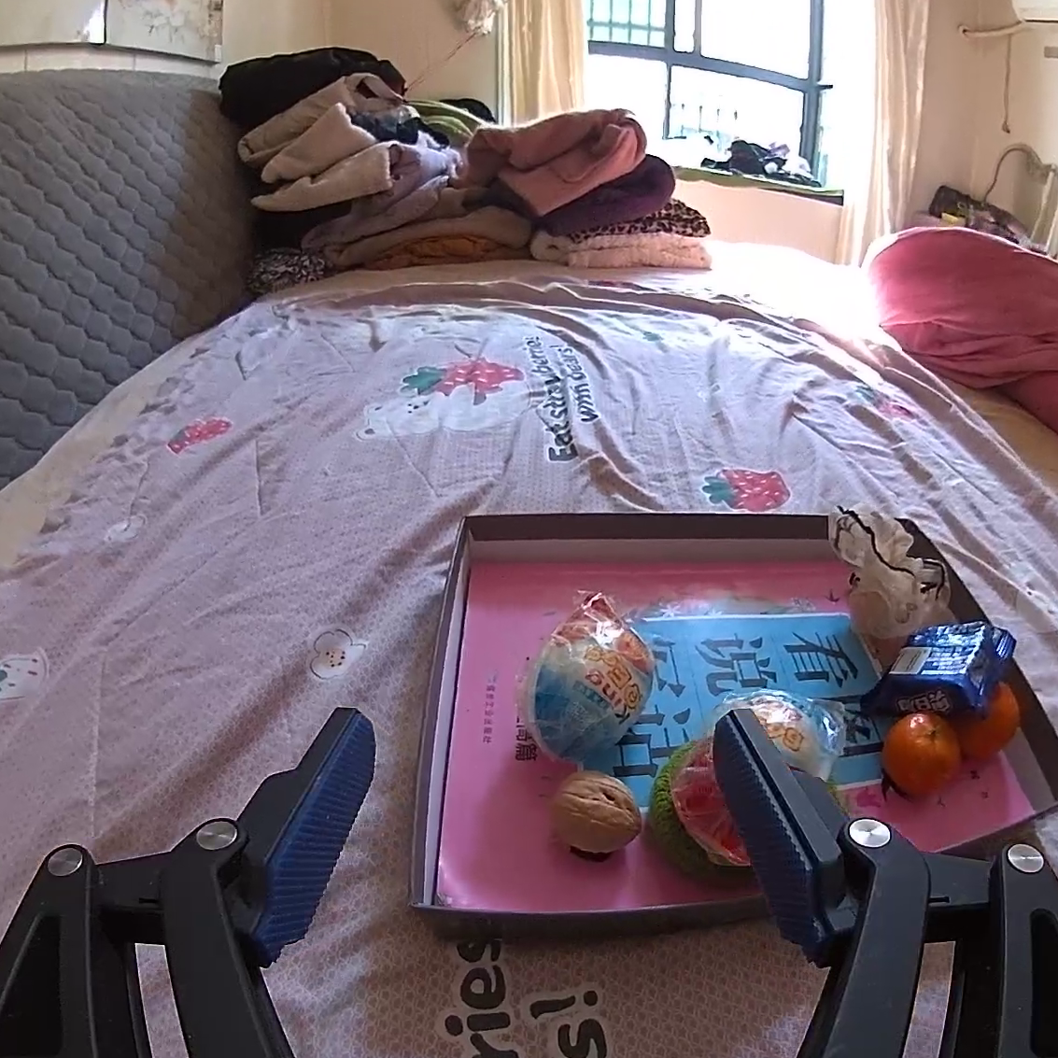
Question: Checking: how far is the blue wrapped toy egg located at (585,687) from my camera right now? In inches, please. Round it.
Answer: That's 8 inches.

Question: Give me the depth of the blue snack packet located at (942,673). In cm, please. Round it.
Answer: About 22 centimetres.

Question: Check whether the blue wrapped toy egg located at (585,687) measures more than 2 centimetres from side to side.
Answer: yes

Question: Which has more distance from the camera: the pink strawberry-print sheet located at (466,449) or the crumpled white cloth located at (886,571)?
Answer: The pink strawberry-print sheet is the more distant one.

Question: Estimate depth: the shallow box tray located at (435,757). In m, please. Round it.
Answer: It's about 0.23 metres away.

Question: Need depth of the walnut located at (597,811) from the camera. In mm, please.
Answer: Around 195 millimetres.

